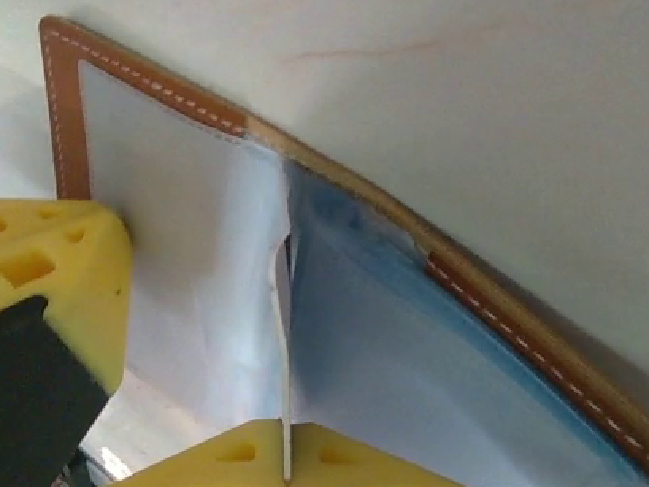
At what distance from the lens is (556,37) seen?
78 millimetres

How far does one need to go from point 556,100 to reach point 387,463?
2.00 inches

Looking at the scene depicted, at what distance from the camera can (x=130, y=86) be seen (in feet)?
0.43

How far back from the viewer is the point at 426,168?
9.9 centimetres

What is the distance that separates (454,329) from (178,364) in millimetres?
105

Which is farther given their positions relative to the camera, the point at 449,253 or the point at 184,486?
the point at 449,253

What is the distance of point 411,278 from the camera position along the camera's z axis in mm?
109

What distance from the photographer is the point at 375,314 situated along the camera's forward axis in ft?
0.39

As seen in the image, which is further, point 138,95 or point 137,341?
point 137,341

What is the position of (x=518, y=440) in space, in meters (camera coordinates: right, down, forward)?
(0.034, 0.034, 0.112)

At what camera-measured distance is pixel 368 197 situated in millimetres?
107

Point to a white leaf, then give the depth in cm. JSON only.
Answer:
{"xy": [199, 245], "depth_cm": 14.5}

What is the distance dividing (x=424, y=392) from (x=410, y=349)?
1.0 cm

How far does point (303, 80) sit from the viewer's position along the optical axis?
4.10 inches

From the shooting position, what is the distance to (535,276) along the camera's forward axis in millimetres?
98

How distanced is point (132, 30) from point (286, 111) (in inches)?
1.58

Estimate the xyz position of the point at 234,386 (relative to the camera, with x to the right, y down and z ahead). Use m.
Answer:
(-0.025, 0.039, 0.169)

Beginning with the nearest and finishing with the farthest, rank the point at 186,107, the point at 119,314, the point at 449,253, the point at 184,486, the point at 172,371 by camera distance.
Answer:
the point at 184,486 < the point at 449,253 < the point at 186,107 < the point at 119,314 < the point at 172,371
